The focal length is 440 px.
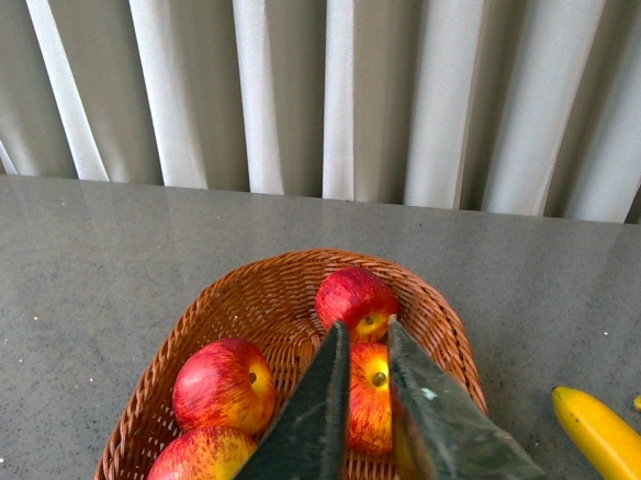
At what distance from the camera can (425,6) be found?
55.8 centimetres

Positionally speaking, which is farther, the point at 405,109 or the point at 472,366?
the point at 405,109

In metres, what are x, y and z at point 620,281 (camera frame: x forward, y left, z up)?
(0.525, -0.365, -0.050)

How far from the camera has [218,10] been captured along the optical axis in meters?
0.61

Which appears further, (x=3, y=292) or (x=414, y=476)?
(x=3, y=292)

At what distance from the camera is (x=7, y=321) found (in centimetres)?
45.8

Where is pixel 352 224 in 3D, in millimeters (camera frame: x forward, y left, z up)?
(638, -47, 23)

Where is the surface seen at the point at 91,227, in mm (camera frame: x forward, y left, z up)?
(631, 331, 18)

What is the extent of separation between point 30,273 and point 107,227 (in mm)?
124

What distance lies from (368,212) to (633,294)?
0.35m

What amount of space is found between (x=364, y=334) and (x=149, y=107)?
1.782 feet

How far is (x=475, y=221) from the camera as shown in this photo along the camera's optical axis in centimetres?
65.2

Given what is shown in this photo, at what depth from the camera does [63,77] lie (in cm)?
63.9

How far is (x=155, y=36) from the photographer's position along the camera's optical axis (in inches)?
22.97

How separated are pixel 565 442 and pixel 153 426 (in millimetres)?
311

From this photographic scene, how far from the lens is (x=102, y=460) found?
0.25 metres

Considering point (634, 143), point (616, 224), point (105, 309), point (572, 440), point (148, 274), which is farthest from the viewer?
point (616, 224)

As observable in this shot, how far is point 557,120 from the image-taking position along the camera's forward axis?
22.96 inches

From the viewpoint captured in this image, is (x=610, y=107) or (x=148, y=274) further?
(x=610, y=107)

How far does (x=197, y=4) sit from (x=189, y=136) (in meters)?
0.18

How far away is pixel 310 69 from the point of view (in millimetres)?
623

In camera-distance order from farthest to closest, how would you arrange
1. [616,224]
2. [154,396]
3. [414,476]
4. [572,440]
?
[616,224]
[572,440]
[154,396]
[414,476]

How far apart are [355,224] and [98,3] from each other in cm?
46.9
